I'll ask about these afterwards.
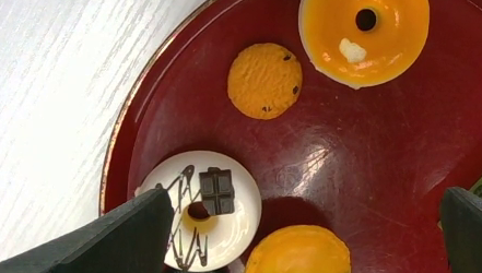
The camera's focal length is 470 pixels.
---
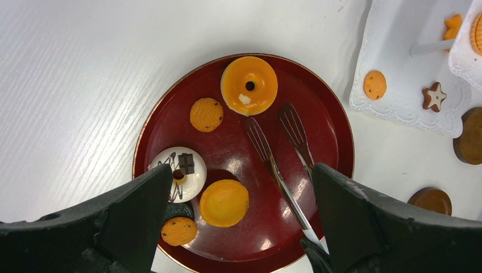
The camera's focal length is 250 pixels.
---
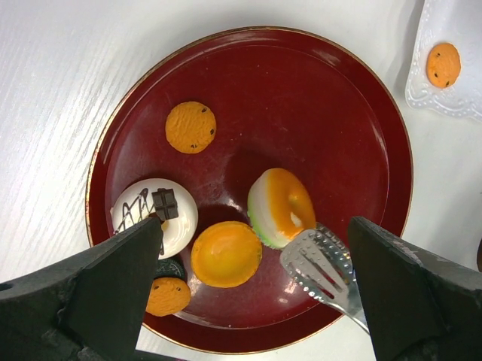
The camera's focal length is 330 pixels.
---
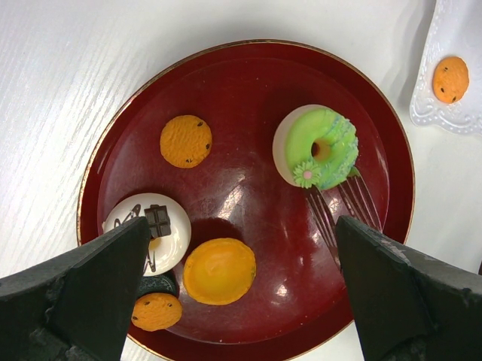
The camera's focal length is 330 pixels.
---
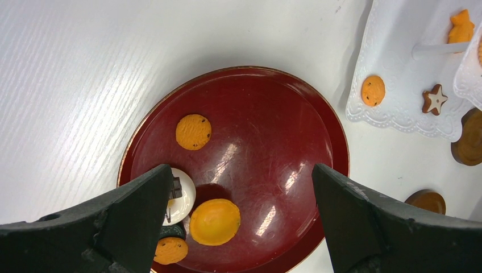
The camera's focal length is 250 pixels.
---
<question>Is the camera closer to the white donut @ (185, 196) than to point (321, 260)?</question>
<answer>Yes.</answer>
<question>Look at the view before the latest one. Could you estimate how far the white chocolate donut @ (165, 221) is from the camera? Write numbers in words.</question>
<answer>Twenty-five centimetres.</answer>
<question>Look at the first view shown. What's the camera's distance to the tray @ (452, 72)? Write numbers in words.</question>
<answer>Twenty-eight centimetres.</answer>
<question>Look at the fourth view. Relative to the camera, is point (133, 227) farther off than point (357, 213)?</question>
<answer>No.</answer>
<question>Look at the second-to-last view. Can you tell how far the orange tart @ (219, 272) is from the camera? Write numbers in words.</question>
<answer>Twenty-seven centimetres.</answer>
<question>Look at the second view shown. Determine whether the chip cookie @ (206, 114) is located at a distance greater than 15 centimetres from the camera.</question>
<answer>Yes.</answer>
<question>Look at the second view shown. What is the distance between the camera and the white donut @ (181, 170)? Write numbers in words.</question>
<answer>Twenty-eight centimetres.</answer>
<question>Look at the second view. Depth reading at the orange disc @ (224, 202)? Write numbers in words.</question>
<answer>Thirty-one centimetres.</answer>
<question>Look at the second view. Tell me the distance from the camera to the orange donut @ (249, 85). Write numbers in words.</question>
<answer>Twenty-nine centimetres.</answer>
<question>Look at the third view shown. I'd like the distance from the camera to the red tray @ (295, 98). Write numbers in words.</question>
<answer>Twenty-nine centimetres.</answer>
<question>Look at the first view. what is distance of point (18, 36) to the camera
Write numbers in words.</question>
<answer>Twenty-six centimetres.</answer>
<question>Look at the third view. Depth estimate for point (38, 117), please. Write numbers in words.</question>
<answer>Twenty-five centimetres.</answer>
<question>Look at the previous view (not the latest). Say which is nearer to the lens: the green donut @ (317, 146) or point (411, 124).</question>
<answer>The green donut @ (317, 146).</answer>
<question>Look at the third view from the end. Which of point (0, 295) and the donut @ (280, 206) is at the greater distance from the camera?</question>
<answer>The donut @ (280, 206).</answer>
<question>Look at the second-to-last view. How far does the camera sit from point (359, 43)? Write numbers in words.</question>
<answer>Twenty-nine centimetres.</answer>
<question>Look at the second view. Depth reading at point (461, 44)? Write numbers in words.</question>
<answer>Twenty-five centimetres.</answer>
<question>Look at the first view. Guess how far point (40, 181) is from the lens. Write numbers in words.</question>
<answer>Twenty-eight centimetres.</answer>
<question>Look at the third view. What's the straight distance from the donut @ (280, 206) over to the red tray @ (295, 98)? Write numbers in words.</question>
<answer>Eleven centimetres.</answer>
